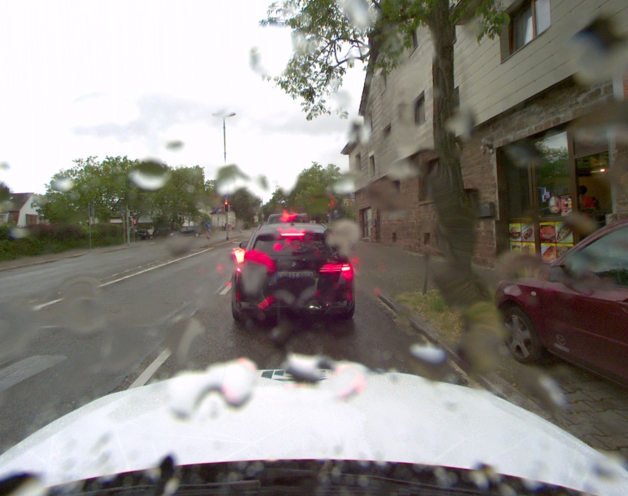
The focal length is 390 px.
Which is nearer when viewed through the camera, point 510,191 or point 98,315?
point 98,315

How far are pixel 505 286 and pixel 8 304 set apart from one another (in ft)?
28.6

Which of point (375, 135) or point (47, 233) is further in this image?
point (47, 233)

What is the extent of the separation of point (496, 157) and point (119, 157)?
57587mm

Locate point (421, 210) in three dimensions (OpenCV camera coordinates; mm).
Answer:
(3986, -1431, 15072)

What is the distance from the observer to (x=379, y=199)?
21.2m

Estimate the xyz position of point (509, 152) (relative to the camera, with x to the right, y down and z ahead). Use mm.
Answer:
(4749, -2347, 9833)

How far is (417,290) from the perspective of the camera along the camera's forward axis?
795 cm

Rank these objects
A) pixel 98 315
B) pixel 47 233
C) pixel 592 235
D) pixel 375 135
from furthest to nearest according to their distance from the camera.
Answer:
pixel 47 233
pixel 375 135
pixel 98 315
pixel 592 235

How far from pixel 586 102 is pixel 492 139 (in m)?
2.94

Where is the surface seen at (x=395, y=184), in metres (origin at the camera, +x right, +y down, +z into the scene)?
(3.88, -3.06, 19.11)

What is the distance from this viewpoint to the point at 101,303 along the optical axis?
7545 millimetres

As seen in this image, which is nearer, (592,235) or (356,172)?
(592,235)

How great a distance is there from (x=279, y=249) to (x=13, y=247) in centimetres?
2116

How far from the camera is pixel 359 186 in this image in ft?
80.4

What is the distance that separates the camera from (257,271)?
5.42 metres

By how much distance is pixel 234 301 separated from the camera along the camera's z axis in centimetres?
538

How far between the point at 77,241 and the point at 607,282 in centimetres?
3007

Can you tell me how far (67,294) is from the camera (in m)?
8.31

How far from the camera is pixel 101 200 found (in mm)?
49009

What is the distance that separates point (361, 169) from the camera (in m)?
23.6

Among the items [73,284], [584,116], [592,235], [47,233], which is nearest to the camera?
[592,235]

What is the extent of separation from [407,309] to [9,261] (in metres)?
21.2
